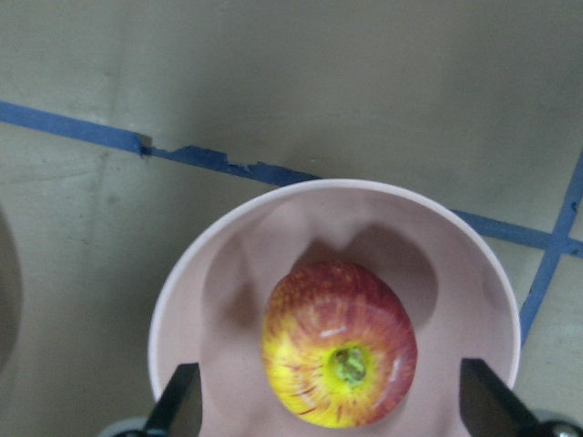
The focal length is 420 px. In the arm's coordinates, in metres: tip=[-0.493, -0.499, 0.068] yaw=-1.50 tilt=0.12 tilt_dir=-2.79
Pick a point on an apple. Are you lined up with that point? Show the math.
Apple: pixel (339, 356)
Going straight down, the gripper lands at: (323, 355)
Offset right in the picture: about 0.007 m
Offset up in the picture: about -0.002 m
Picture right, in the arm's axes = (cos(yaw), sin(yaw)) = (cos(-1.50), sin(-1.50)) = (0.071, -0.997)
Picture up, in the arm's axes = (-sin(yaw), cos(yaw)) = (0.997, 0.071)
Move = offset right * picture right + offset up * picture up = 0.007 * (0.071, -0.997) + (-0.002) * (0.997, 0.071) = (-0.001, -0.007) m
Goal = tip + move = (-0.493, -0.499) + (-0.001, -0.007) = (-0.494, -0.506) m
Length of the move = sqrt((-0.001)^2 + (-0.007)^2) = 0.007 m
Lined up (within 0.02 m)? 0.007 < 0.02, so yes
